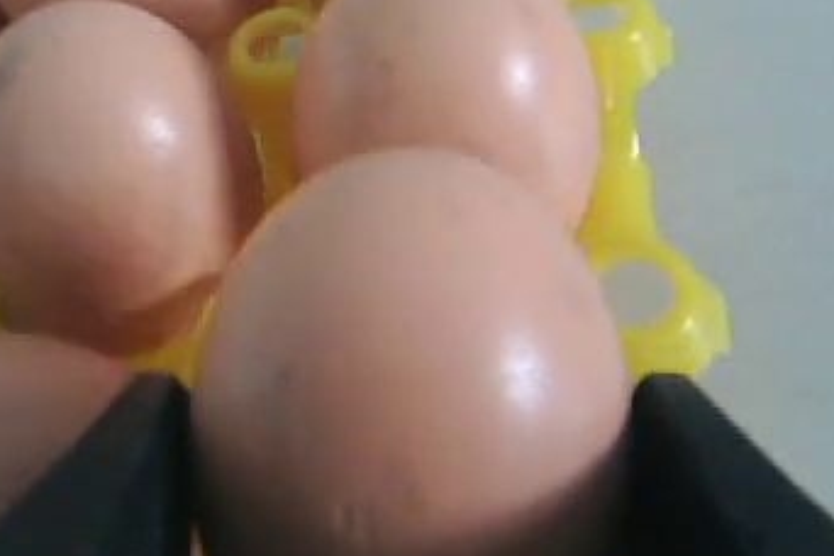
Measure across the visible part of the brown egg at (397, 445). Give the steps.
True size ≈ 3.7 cm
Endpoints: (193, 432), (621, 461)
Apparent size = sqrt((621 - 193)^2 + (461 - 432)^2) = 429 px
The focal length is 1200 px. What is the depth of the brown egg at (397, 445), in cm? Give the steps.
Depth = focal length * true size / apparent size = 1200 * 3.7 / 429 = 10.3 cm
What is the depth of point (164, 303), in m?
0.151
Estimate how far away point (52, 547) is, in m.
0.085
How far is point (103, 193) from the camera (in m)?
0.144
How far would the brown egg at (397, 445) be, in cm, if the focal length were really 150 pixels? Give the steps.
Depth = focal length * true size / apparent size = 150 * 3.7 / 429 = 1.3 cm
